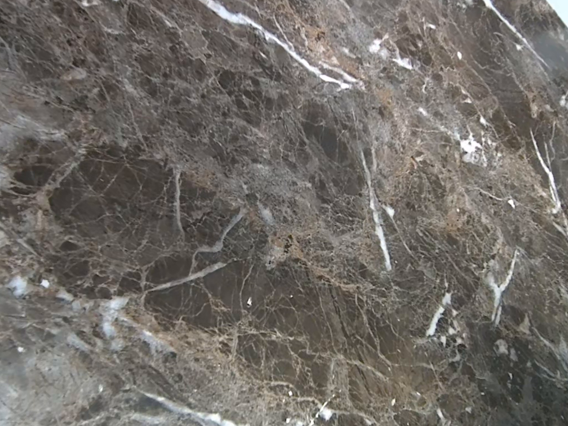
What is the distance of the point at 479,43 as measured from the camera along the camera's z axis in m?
0.369

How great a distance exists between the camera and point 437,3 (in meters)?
0.355

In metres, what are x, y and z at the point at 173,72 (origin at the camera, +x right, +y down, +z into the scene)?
(-0.067, -0.079, 0.235)

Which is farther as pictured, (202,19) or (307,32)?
(307,32)

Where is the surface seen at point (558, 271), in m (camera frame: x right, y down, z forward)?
(0.261, 0.052, 0.346)

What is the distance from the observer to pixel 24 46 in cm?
20.5

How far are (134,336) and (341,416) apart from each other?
134 mm

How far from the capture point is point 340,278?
0.819ft

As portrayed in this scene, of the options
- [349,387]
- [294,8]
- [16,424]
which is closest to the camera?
[16,424]

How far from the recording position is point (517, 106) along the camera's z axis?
373 millimetres

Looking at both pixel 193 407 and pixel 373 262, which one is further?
pixel 373 262

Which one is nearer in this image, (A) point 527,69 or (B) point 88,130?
(B) point 88,130

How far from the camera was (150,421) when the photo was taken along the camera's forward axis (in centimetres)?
18.7

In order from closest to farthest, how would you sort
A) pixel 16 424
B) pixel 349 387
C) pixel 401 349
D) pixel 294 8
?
1. pixel 16 424
2. pixel 349 387
3. pixel 401 349
4. pixel 294 8

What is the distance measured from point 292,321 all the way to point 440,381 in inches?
4.97

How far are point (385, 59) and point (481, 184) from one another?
0.132 meters

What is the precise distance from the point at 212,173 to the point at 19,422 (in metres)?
0.149

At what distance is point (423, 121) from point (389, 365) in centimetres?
18.7

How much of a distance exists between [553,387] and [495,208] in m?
0.154

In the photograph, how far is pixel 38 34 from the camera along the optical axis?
20.9 centimetres

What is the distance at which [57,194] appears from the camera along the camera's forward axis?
19.5cm

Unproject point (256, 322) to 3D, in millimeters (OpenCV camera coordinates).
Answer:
(-16, 62, 220)

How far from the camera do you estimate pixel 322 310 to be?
239 mm
